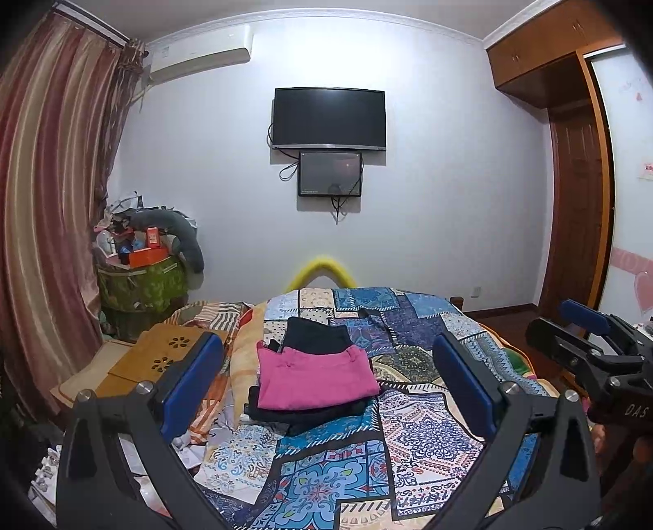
Query: How far is the TV near (329, 117) from me, looking through this camera?
[1] 141 centimeters
[2] 234 centimeters
Result: [1]
Query: Find how much deeper the folded pink garment near (315, 379) is than the patchwork bedspread near (413, 433) in this image.
[1] 29 centimeters
[2] 17 centimeters
Result: [2]
Query: What is the distance between the camera and the wooden lap table near (163, 359)?
[1] 64 centimeters
[2] 32 centimeters
Result: [1]
Query: Compare the depth of the point at (259, 463) and the point at (157, 162); which is closer to the camera?
[1] the point at (157, 162)
[2] the point at (259, 463)
Result: [2]
Query: Can you tell if the point at (180, 425) is more than 13 centimeters away from the camera?
[1] Yes
[2] No
Result: [2]
Query: Looking at this photo, is the point at (254, 292) or the point at (371, 103) farther from where the picture was taken?
[1] the point at (254, 292)
[2] the point at (371, 103)
Result: [1]
Query: Give me the range from the camera to the point at (171, 116).
[1] 244 centimeters
[2] 139 centimeters
Result: [2]
Query: How far away does the point at (130, 179) sit from the point where this was shot?
[1] 213 centimeters
[2] 148 centimeters
Result: [2]
